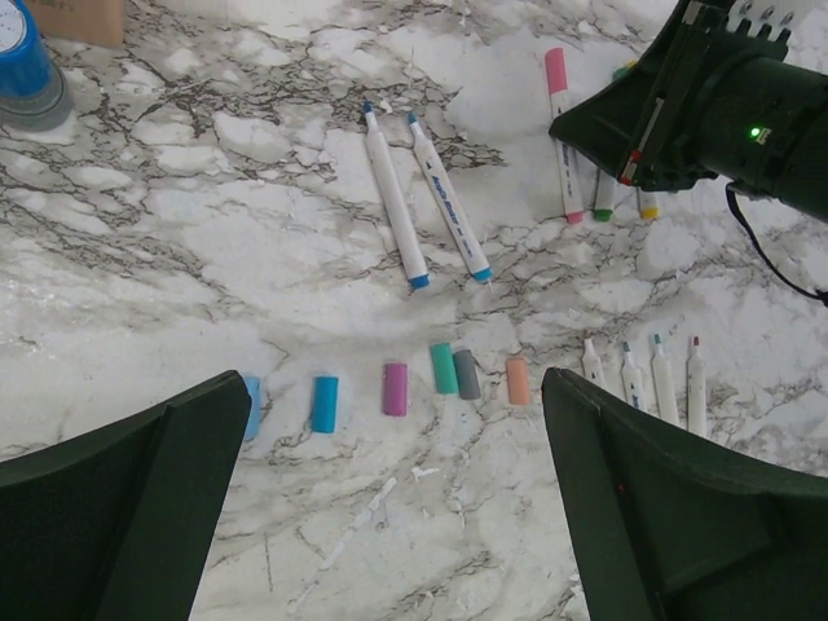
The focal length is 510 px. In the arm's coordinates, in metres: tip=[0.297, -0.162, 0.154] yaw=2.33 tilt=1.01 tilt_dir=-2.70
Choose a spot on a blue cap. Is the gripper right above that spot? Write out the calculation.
Blue cap: pixel (326, 391)
Spot straight below the gripper: (286, 364)
Offset right in the picture ≈ 0.021 m
Offset up in the picture ≈ -0.014 m
Picture right, in the arm's axes = (cos(yaw), sin(yaw)) = (cos(2.33), sin(2.33)) = (-0.688, 0.725)
Picture up, in the arm's axes = (-sin(yaw), cos(yaw)) = (-0.725, -0.688)
Move = offset right · picture right + offset up · picture up = 0.021 · (-0.688, 0.725) + (-0.014) · (-0.725, -0.688) = (-0.004, 0.025) m
Goal = tip + move = (0.297, -0.162) + (-0.004, 0.025) = (0.293, -0.137) m
Length of the move = √((-0.004)² + 0.025²) = 0.025 m
Lined up (within 0.02 m)? 0.025 ≥ 0.02, so no
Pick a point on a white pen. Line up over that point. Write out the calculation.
White pen: pixel (415, 265)
Spot straight below the gripper: (286, 364)
Offset right in the picture ≈ 0.073 m
Offset up in the picture ≈ 0.058 m
Picture right, in the arm's axes = (cos(yaw), sin(yaw)) = (cos(2.33), sin(2.33)) = (-0.688, 0.725)
Picture up, in the arm's axes = (-sin(yaw), cos(yaw)) = (-0.725, -0.688)
Move = offset right · picture right + offset up · picture up = 0.073 · (-0.688, 0.725) + 0.058 · (-0.725, -0.688) = (-0.092, 0.013) m
Goal = tip + move = (0.297, -0.162) + (-0.092, 0.013) = (0.205, -0.149) m
Length of the move = √((-0.092)² + 0.013²) = 0.093 m
Already lined up (within 0.02 m)? 0.093 ≥ 0.02, so no
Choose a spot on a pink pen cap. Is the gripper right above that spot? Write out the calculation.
Pink pen cap: pixel (395, 387)
Spot straight below the gripper: (286, 364)
Offset right in the picture ≈ 0.061 m
Offset up in the picture ≈ -0.014 m
Picture right, in the arm's axes = (cos(yaw), sin(yaw)) = (cos(2.33), sin(2.33)) = (-0.688, 0.725)
Picture up, in the arm's axes = (-sin(yaw), cos(yaw)) = (-0.725, -0.688)
Move = offset right · picture right + offset up · picture up = 0.061 · (-0.688, 0.725) + (-0.014) · (-0.725, -0.688) = (-0.032, 0.054) m
Goal = tip + move = (0.297, -0.162) + (-0.032, 0.054) = (0.265, -0.108) m
Length of the move = √((-0.032)² + 0.054²) = 0.063 m
Lined up (within 0.02 m)? 0.063 ≥ 0.02, so no
